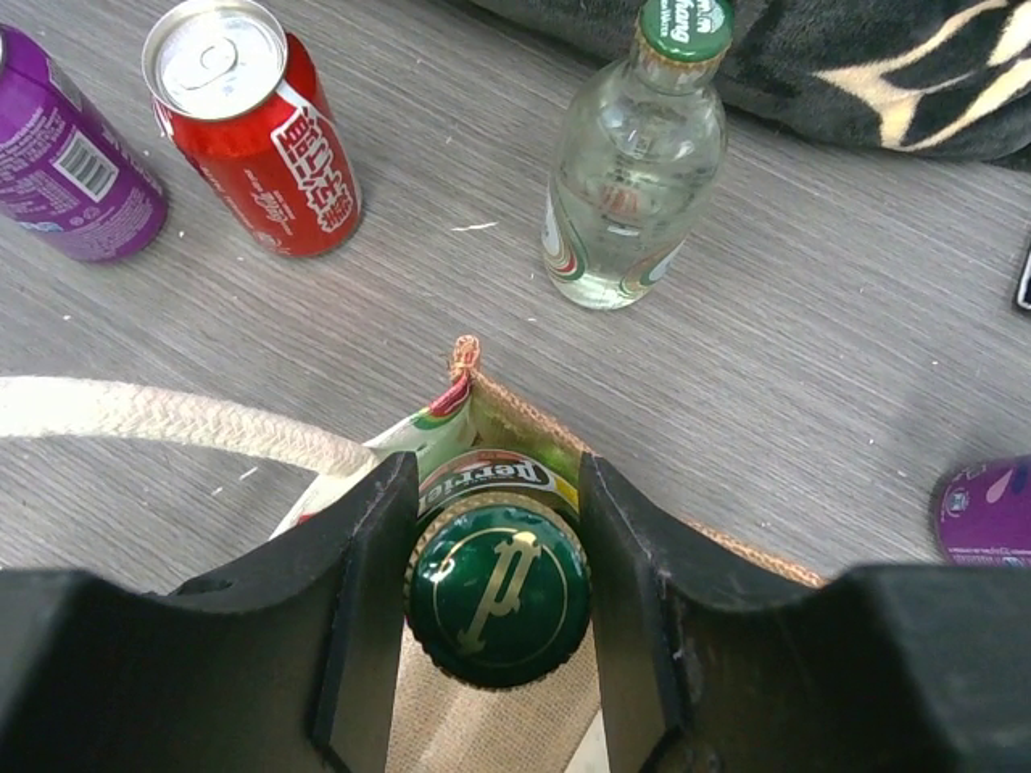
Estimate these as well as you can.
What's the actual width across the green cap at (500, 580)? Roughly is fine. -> 3 centimetres
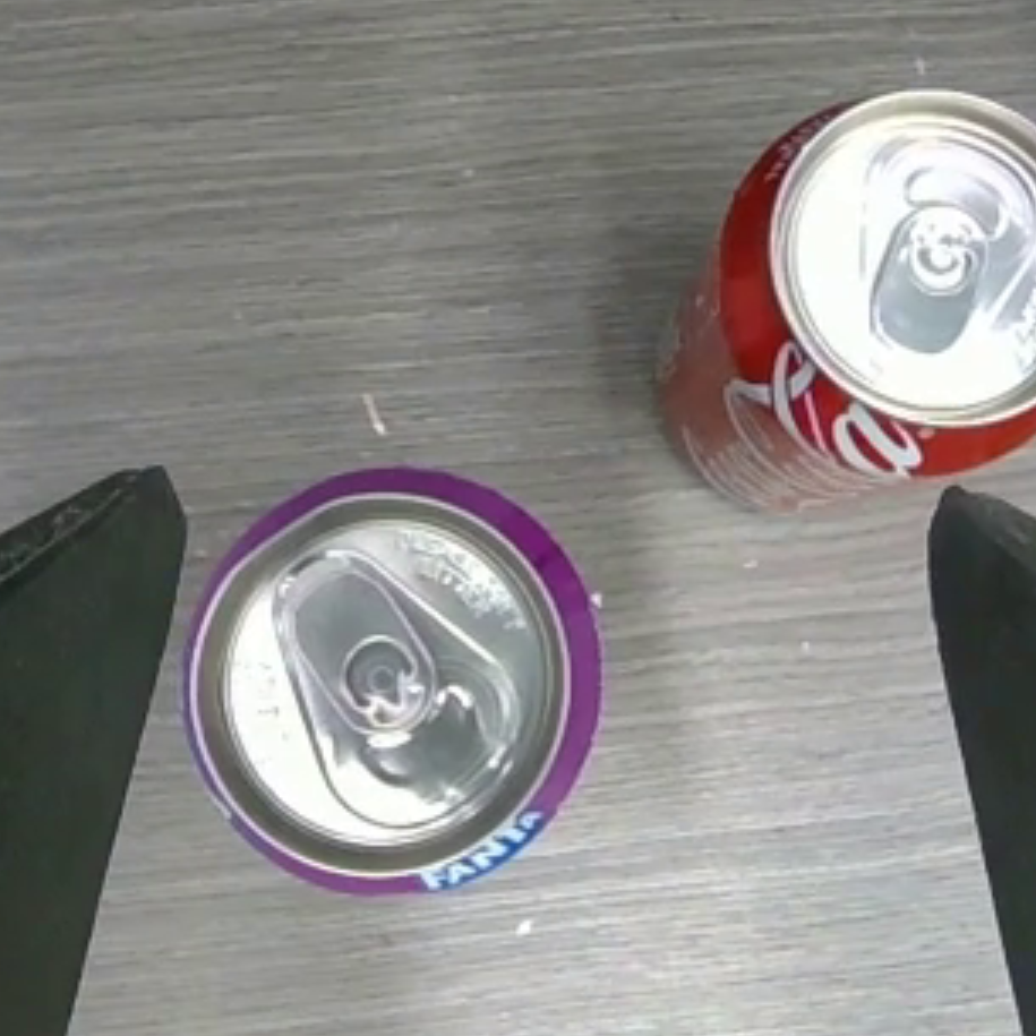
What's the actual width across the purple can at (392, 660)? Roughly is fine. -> 6 centimetres
